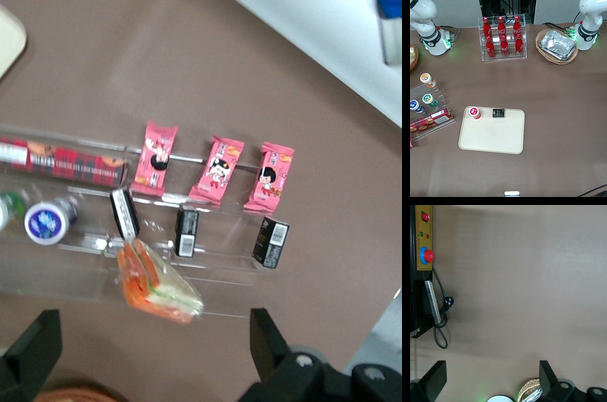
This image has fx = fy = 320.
Of the two, the sandwich at (156,283) and pixel (73,280), the farther is pixel (73,280).
The z-distance from the camera to pixel (44,100) is 22.3in.
The distance of pixel (44,100) from the sandwich at (156,283) is about 16.1in.
Pixel (335,193) is at a depth of 26.4in.
The estimated distance from pixel (310,107) to pixel (44,81) is 19.9in.
In this photo, of pixel (214,323) and pixel (44,81), the one closer to the camera is pixel (44,81).
Measured from the camera, pixel (144,388) is 25.4in away.
The real-world distance between pixel (214,323) and pixel (144,388) is approximately 7.6in.
